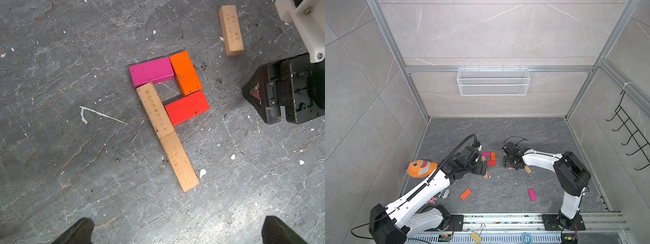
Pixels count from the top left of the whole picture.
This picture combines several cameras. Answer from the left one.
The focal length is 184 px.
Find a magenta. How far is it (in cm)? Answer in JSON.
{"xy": [151, 70], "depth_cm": 26.4}
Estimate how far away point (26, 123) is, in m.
0.25
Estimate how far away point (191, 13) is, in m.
0.30
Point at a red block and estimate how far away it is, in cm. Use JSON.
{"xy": [187, 107], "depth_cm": 26.3}
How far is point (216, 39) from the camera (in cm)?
30.2
